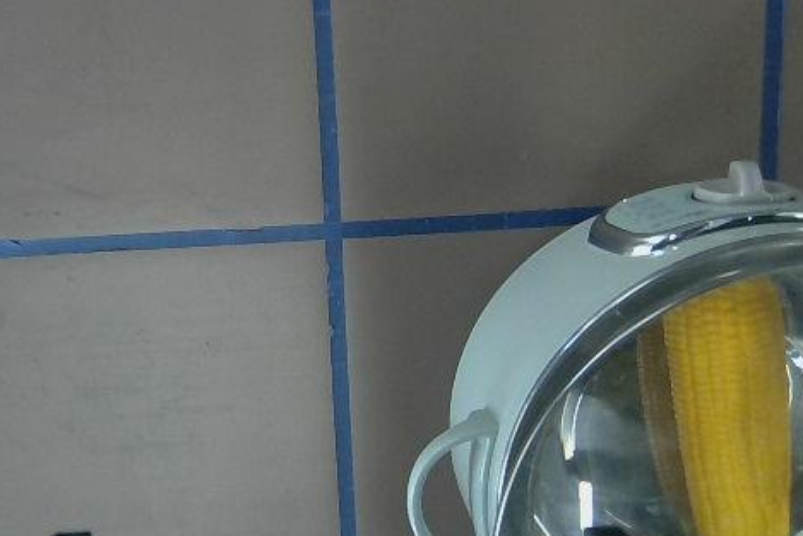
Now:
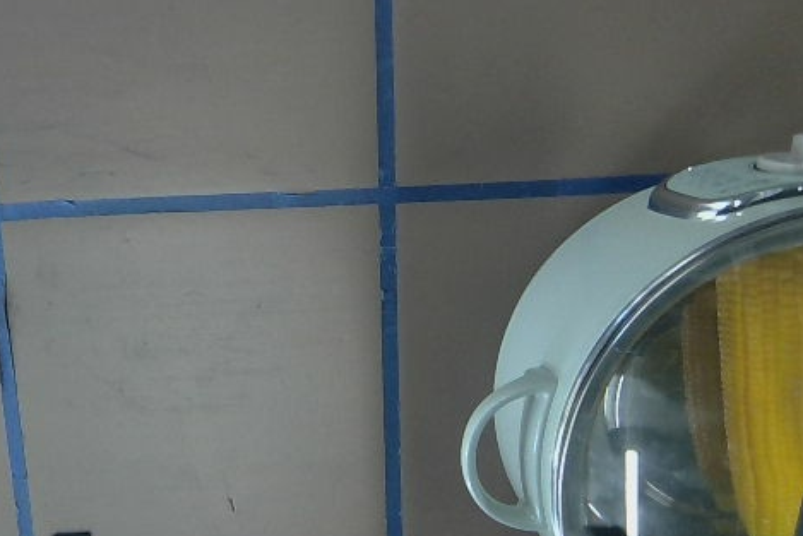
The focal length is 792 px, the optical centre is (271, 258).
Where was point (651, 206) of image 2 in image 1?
[591, 240]
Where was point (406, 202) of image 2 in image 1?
[352, 238]
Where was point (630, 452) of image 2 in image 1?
[584, 484]
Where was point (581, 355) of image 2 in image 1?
[520, 399]
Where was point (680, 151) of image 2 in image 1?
[630, 180]
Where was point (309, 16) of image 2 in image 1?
[249, 52]
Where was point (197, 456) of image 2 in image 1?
[151, 495]
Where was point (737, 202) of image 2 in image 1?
[672, 236]
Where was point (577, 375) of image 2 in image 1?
[511, 419]
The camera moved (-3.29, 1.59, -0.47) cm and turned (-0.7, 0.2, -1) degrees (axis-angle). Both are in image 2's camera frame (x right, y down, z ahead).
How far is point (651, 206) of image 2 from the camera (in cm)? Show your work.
Same point in image 1: (591, 240)
Lens distortion: small
Without the rotation = (591, 240) rotated by (0.7, -0.2, 1) degrees = (588, 236)
Disparity in x = 588 - 651 = -63 px
Pixels from centre = 588 - 271 = 317 px
Depth = (focal length × move right - pixels from centre × move ahead) / disparity = (792 × (-3.29) - 317 × (-0.47)) / (-63) = (-2605.68 - (-148.99)) / (-63) = -2456.69 / (-63) = 39.0 cm
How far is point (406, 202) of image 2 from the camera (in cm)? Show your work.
Same point in image 1: (352, 238)
Lens distortion: small
Without the rotation = (352, 238) rotated by (0.7, -0.2, 1) degrees = (350, 230)
Disparity in x = 350 - 406 = -56 px
Pixels from centre = 350 - 271 = 79 px
Depth = (focal length × move right - pixels from centre × move ahead) / disparity = (792 × (-3.29) - 79 × (-0.47)) / (-56) = (-2605.68 - (-37.13)) / (-56) = -2568.55 / (-56) = 45.9 cm
